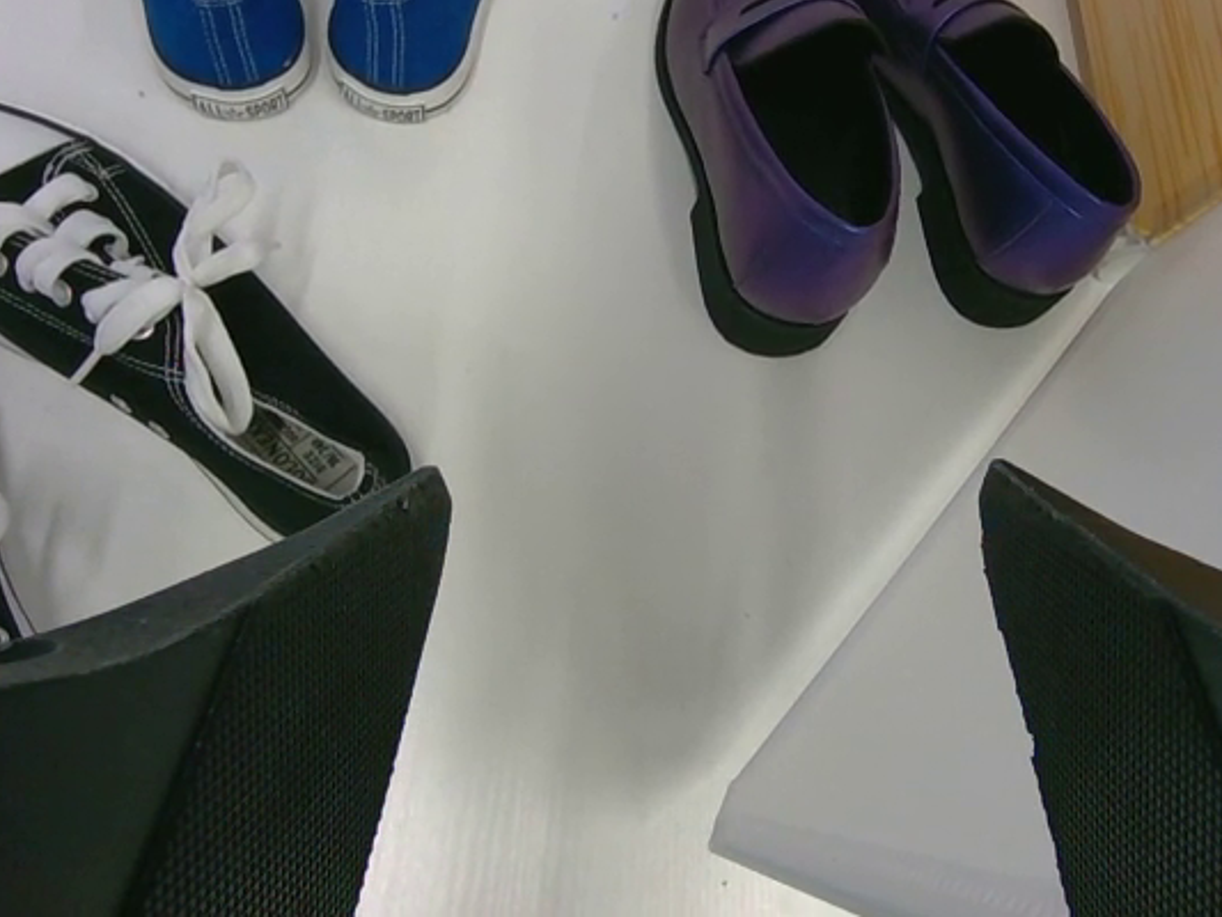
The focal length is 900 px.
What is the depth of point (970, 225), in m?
0.472
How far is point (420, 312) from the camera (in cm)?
41.5
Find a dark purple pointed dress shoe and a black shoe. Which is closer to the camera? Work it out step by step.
Dark purple pointed dress shoe: pixel (773, 97), depth: about 42.8 cm
Black shoe: pixel (104, 280), depth: about 31.3 cm
Compare the depths: 31.3 < 42.8
Answer: black shoe
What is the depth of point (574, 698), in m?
0.377
